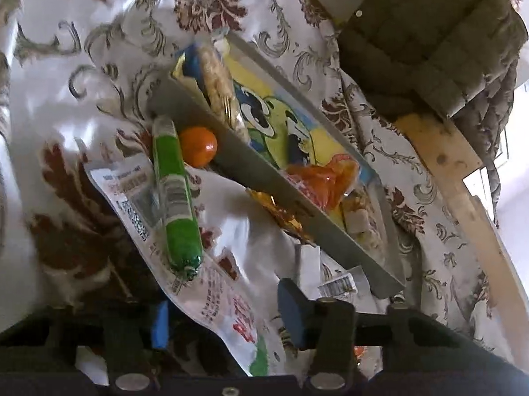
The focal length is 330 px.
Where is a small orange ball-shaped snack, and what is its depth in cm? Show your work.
Pixel: (198, 141)
Edges: (195, 126), (203, 166)
Apparent size = √((203 − 195)² + (166 − 126)²) = 41 px
Real size ≈ 3.2 cm
Depth = focal length × real size ÷ apparent size = 330 × 3.2 ÷ 41 = 25.8 cm
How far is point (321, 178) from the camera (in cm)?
34.0
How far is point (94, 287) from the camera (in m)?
0.13
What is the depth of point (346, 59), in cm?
78.6
